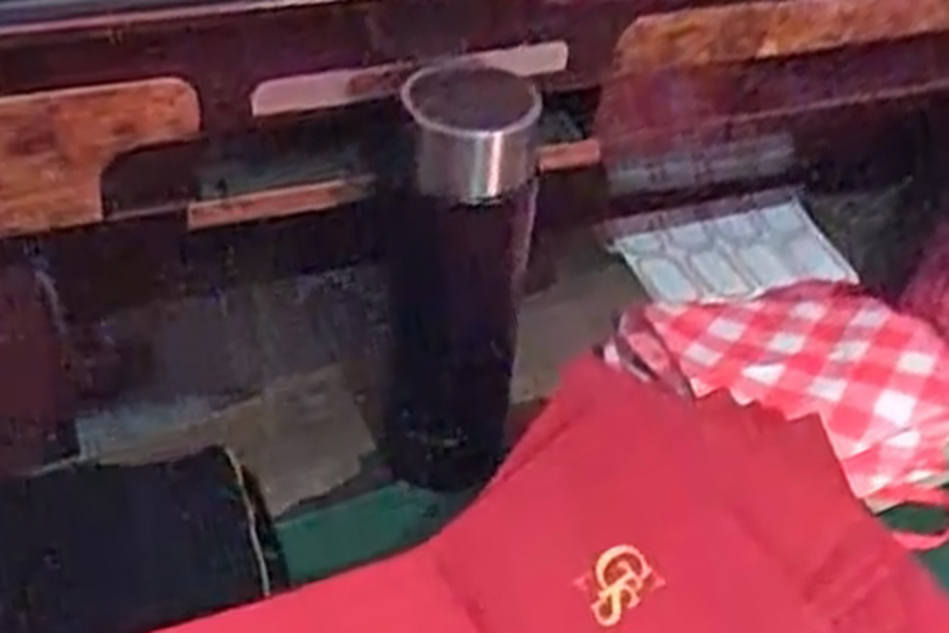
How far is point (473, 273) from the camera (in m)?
0.547
